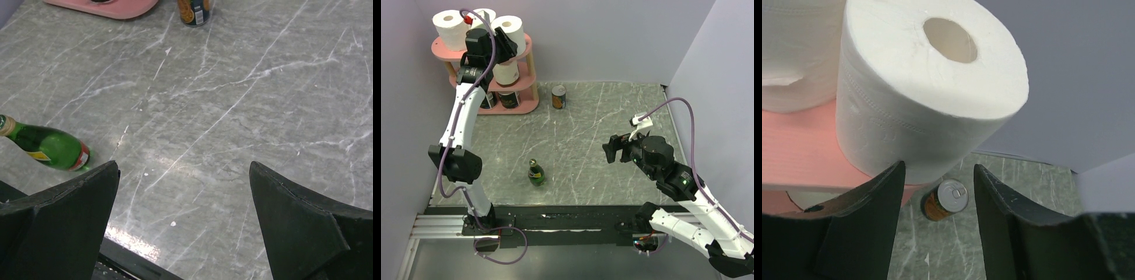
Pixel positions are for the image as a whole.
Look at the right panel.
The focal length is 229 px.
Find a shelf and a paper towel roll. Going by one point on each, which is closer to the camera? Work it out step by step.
Shelf: pixel (797, 146), depth ≈ 16.0 cm
Paper towel roll: pixel (931, 87), depth ≈ 10.5 cm
Comparison: 10.5 < 16.0
Closer: paper towel roll
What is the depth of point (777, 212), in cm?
27.1
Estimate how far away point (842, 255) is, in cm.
6.6
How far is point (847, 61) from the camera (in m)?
0.106
